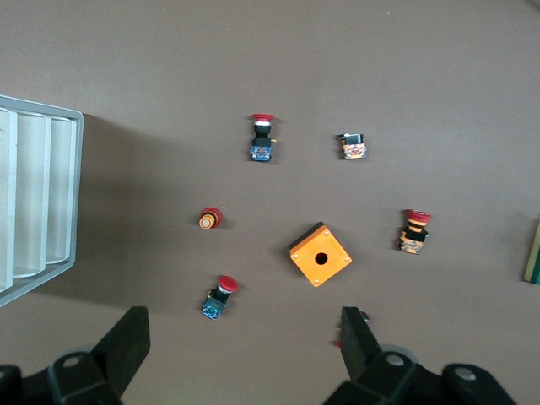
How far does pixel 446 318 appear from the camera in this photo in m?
0.629

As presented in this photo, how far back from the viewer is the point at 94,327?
0.635 m

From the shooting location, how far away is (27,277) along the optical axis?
50.1 cm

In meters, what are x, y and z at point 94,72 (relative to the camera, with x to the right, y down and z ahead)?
(-0.305, -0.228, 0.555)

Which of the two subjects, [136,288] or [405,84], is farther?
[136,288]

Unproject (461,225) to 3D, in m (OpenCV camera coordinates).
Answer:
(0.349, 0.036, 0.599)

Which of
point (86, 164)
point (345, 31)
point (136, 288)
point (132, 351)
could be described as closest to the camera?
point (132, 351)

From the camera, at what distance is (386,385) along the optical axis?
93 mm

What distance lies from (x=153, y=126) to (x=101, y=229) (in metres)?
0.215

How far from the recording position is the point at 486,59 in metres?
0.549

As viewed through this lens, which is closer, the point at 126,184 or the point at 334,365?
the point at 126,184

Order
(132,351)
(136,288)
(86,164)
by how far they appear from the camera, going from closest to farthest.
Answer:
1. (132,351)
2. (86,164)
3. (136,288)

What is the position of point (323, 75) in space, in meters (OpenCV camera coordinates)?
(0.087, -0.222, 0.555)

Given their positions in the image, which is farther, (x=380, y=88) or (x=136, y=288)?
(x=136, y=288)

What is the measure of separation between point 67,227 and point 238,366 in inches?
16.33

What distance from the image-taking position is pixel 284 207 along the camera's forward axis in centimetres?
59.3

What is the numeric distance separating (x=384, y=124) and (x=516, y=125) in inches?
9.18

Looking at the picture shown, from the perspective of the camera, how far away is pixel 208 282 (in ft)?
2.028

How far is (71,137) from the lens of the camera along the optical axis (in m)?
0.550

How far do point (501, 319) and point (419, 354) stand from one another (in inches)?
6.73

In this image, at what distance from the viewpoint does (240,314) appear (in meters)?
0.629

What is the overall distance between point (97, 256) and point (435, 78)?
68.6 cm
